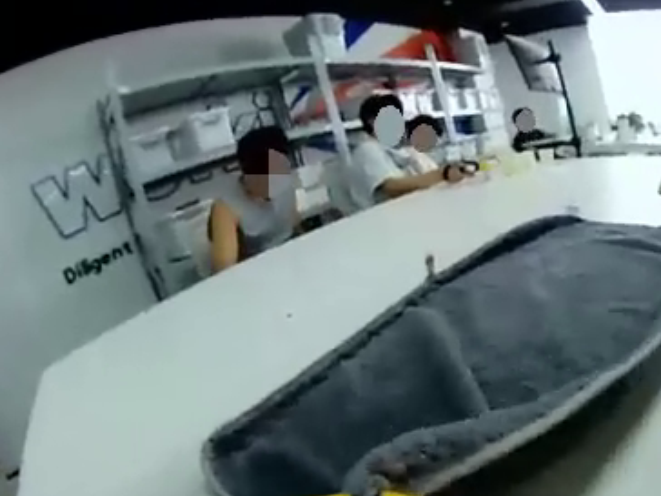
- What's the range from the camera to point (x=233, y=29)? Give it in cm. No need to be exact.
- Close to 329 cm.
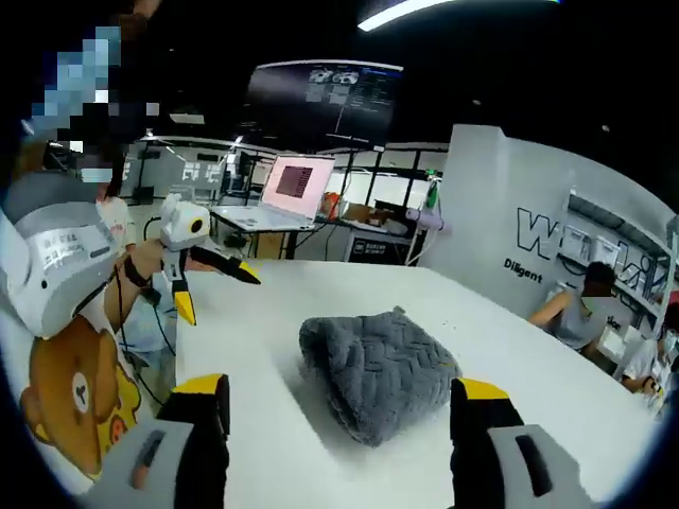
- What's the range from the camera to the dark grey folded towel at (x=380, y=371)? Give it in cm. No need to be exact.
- Close to 24 cm.
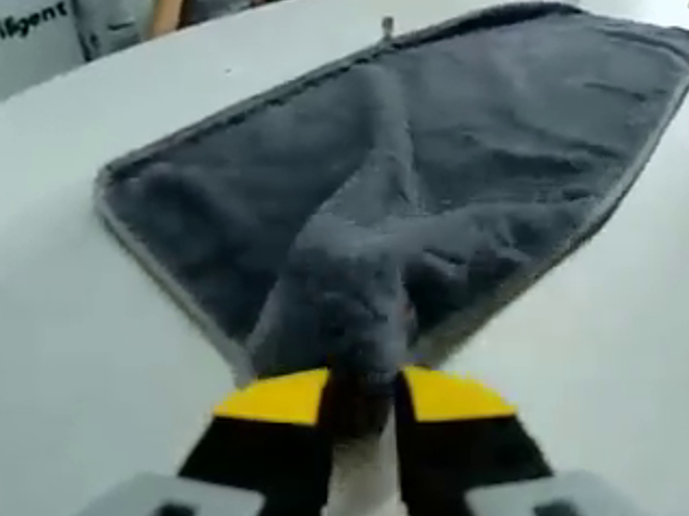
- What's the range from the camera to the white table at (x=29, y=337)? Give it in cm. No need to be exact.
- Close to 20 cm.
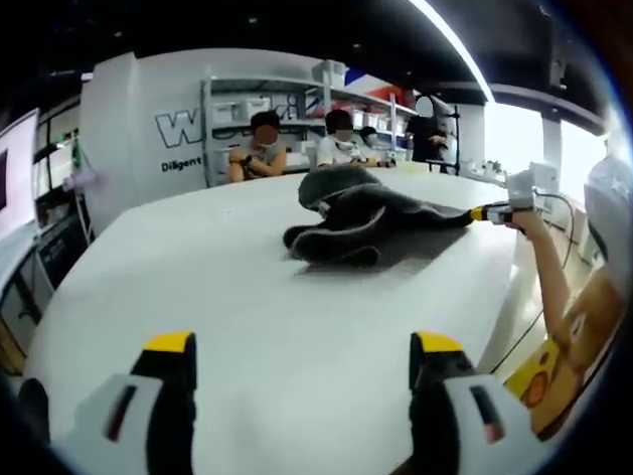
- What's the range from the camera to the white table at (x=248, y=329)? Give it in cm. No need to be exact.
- Close to 19 cm.
